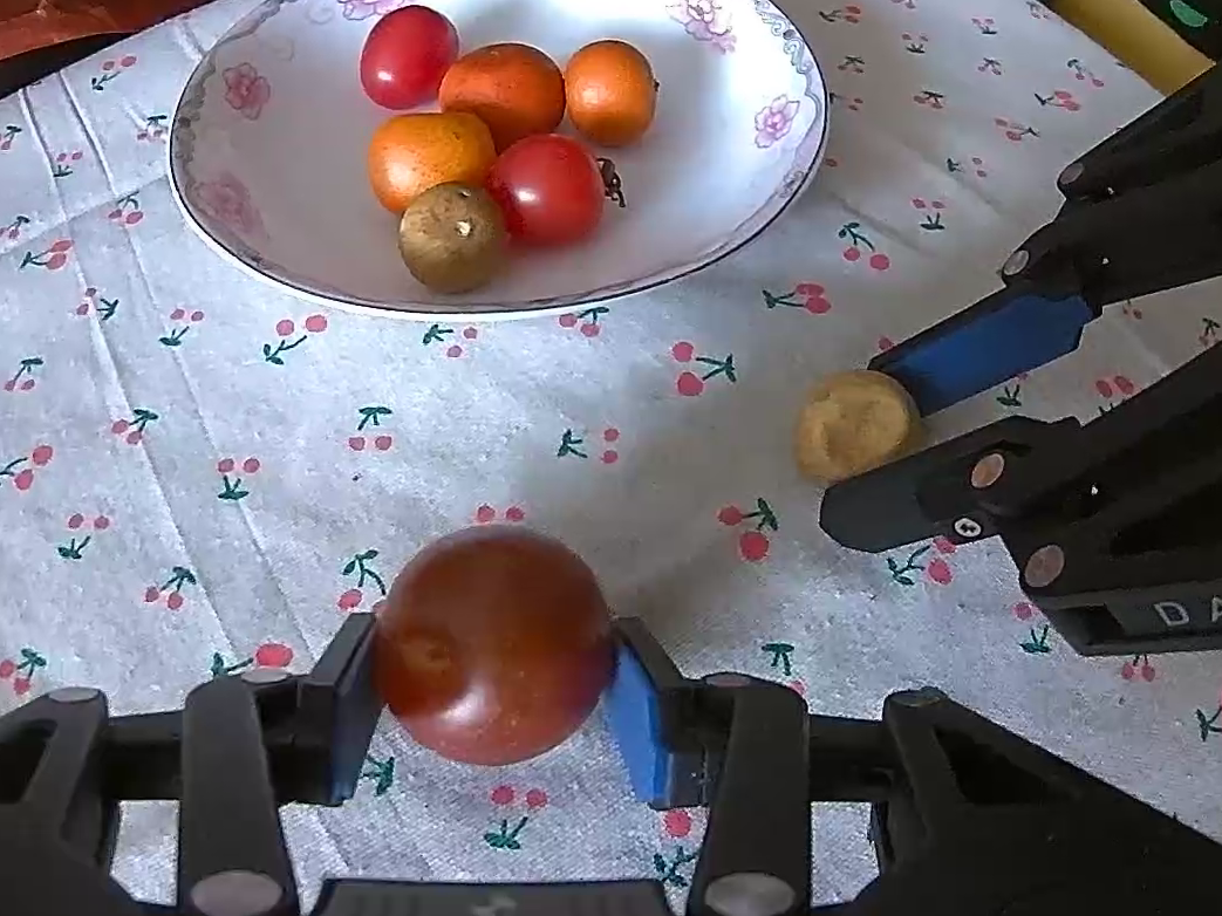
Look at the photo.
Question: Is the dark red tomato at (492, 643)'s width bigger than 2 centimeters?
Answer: Yes.

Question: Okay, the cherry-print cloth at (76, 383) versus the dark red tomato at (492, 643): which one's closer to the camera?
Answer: The closer one is the dark red tomato.

